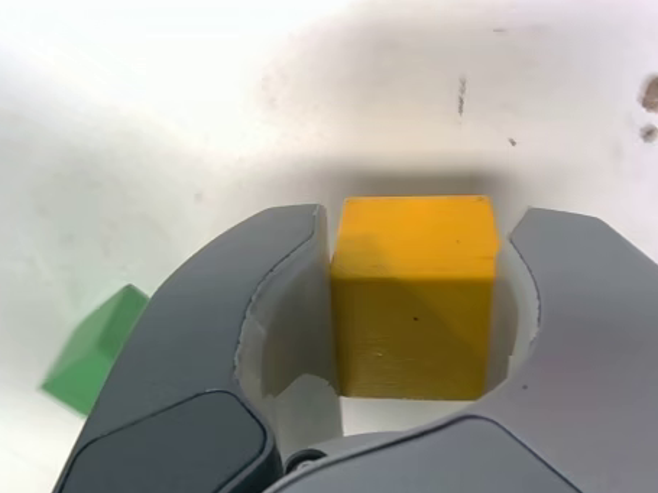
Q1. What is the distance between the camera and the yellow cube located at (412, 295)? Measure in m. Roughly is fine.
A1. Approximately 0.12 m.

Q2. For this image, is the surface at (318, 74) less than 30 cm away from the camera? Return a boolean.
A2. true

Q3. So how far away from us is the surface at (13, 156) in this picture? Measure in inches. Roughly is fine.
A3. Somewhere near 8 in.

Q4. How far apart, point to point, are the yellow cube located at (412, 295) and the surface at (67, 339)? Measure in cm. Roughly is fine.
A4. It comes to 20 cm.

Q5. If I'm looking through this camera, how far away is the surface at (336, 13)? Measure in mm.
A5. Looks like 178 mm.

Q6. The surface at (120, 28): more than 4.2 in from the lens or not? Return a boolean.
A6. true

